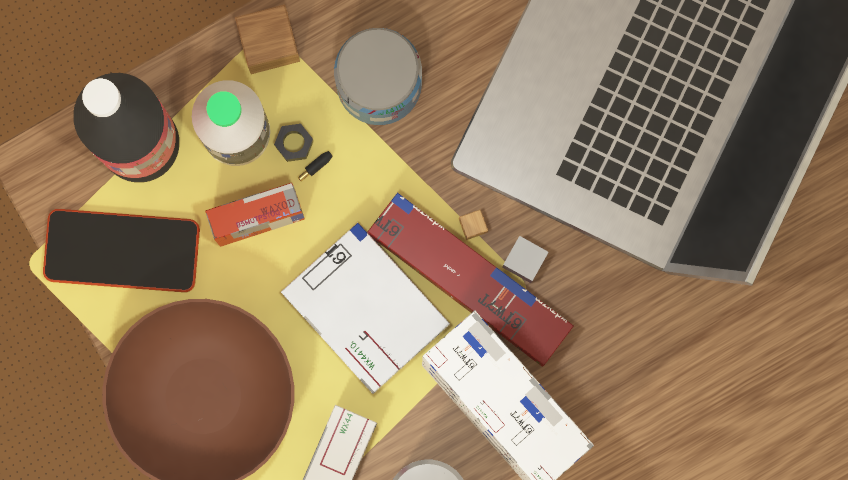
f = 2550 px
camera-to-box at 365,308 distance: 2.37 meters
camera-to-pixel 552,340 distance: 2.36 meters
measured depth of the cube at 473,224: 2.38 meters
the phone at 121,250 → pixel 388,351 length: 0.27 meters
